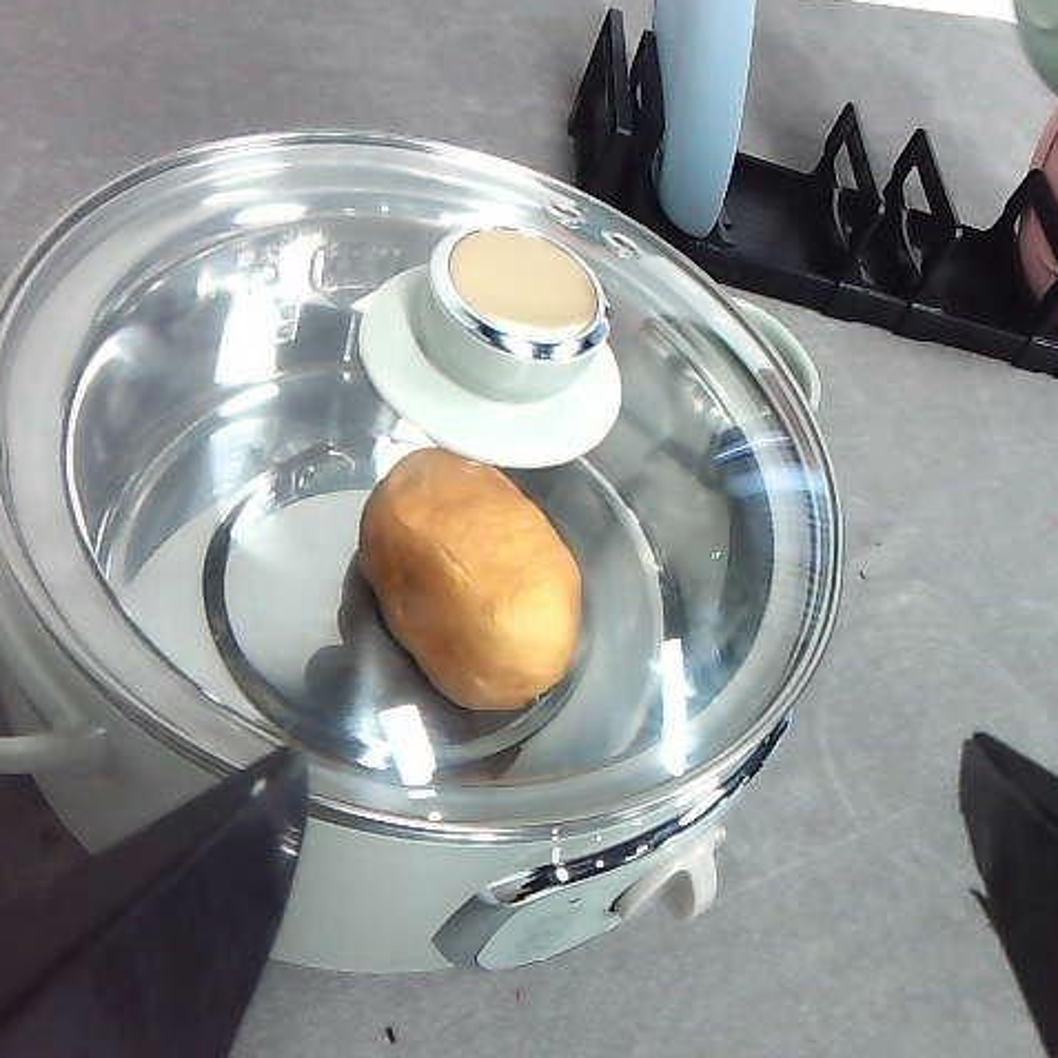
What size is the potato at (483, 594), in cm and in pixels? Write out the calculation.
True size ≈ 8.6 cm
Edges: (390, 472), (552, 683)
Size in the image = sqrt((552 - 390)^2 + (683 - 472)^2) = 266 px
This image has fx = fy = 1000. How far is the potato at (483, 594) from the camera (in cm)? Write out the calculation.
Depth = focal length * true size / size in the image = 1000 * 8.6 / 266 = 32.3 cm
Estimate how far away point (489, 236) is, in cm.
25.7
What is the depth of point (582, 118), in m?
0.63
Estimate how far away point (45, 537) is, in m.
0.23
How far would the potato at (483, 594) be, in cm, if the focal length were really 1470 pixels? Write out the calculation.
Depth = focal length * true size / size in the image = 1470 * 8.6 / 266 = 47.5 cm
